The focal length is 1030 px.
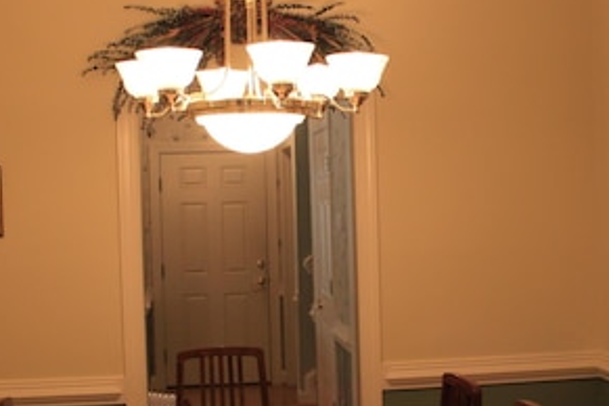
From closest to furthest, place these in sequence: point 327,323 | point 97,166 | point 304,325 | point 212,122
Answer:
1. point 212,122
2. point 97,166
3. point 327,323
4. point 304,325

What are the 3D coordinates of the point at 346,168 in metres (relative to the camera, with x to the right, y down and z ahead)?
(0.19, -0.15, 4.50)

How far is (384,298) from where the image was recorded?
418cm

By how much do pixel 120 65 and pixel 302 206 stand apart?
478 cm

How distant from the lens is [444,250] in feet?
13.8

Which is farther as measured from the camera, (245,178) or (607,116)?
(245,178)

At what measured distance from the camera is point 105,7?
162 inches

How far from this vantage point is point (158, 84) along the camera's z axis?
2.44m

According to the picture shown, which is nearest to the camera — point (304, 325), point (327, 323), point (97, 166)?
point (97, 166)

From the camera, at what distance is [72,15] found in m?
4.10

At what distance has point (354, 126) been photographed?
13.8ft

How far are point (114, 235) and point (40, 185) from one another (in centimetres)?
34

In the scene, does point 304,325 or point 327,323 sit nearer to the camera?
point 327,323

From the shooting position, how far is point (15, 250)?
4096 mm

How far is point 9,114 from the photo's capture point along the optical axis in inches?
161

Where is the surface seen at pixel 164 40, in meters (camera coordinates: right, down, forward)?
(-0.45, -0.53, 3.39)

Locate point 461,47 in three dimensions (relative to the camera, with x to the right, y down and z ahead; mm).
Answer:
(647, -641, 4215)

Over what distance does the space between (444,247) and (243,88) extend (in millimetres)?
1847

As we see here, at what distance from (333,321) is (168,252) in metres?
2.63

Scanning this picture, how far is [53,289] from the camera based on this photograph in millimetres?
4104

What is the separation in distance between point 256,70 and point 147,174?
17.6 ft

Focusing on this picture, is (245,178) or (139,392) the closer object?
(139,392)

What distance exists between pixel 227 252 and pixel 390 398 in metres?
3.75
